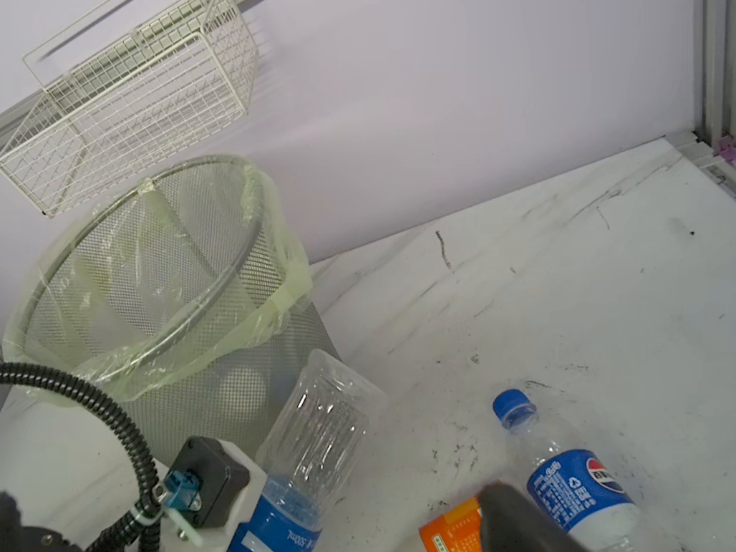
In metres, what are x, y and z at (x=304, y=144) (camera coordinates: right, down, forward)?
(-0.088, -0.166, 0.640)

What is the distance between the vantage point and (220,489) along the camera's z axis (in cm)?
23.2

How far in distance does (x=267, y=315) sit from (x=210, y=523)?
15.3cm

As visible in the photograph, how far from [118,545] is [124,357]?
0.110 metres

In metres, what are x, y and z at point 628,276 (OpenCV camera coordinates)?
(0.251, -0.003, 0.576)

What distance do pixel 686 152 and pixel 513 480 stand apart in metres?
0.431

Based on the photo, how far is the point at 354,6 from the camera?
21.15 inches

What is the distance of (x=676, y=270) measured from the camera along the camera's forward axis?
56.4 cm

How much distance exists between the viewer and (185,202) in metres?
0.504

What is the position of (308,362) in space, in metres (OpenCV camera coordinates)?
(-0.057, 0.072, 0.439)

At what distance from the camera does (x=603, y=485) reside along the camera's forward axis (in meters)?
0.407

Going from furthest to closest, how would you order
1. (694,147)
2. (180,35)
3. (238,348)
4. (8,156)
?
(694,147) > (180,35) > (8,156) > (238,348)

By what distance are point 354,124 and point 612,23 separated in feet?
0.963

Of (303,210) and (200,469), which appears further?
(303,210)

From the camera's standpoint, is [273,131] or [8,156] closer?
[8,156]

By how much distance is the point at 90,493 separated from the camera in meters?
0.605

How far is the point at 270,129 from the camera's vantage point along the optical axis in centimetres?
61.8

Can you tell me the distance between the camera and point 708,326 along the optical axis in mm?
521

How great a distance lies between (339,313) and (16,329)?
0.397 meters

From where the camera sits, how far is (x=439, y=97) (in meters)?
0.626

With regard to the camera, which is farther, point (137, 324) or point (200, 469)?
point (137, 324)

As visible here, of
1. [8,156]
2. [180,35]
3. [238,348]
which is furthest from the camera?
[180,35]

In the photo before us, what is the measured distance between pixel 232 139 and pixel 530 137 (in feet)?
1.266
